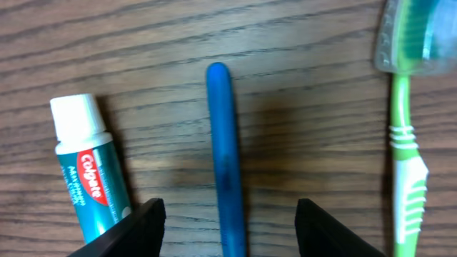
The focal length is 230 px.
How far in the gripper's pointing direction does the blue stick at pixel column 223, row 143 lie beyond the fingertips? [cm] 1.4 centimeters
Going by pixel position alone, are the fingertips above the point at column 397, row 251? yes
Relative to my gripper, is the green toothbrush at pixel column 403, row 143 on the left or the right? right
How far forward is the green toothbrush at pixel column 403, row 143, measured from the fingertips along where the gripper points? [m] 0.012 meters
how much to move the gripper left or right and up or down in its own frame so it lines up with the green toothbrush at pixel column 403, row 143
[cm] 7.3 centimeters to the right, then 2.6 centimeters up
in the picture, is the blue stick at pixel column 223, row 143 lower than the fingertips no
